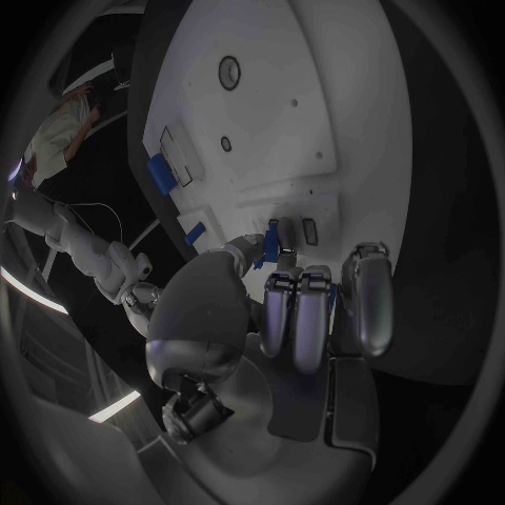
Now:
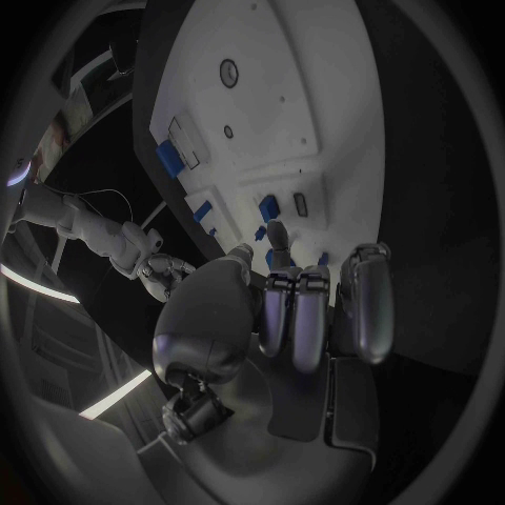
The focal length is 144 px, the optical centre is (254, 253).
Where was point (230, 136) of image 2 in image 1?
[228, 149]
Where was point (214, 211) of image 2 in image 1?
[207, 234]
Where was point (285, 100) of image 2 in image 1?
[298, 103]
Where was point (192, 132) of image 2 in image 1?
[185, 144]
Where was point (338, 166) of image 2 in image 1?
[357, 187]
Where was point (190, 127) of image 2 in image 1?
[184, 139]
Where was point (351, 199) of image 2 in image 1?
[370, 225]
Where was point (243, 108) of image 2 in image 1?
[245, 115]
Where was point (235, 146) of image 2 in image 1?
[233, 161]
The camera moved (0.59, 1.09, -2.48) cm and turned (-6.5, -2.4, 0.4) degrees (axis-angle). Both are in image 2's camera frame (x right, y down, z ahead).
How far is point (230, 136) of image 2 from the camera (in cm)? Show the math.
Same point in image 1: (228, 149)
Lens distortion: too large to triangulate
Depth ~ 13.6 cm
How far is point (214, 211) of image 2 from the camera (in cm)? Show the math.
Same point in image 1: (207, 234)
Lens distortion: too large to triangulate
Depth ~ 27.9 cm
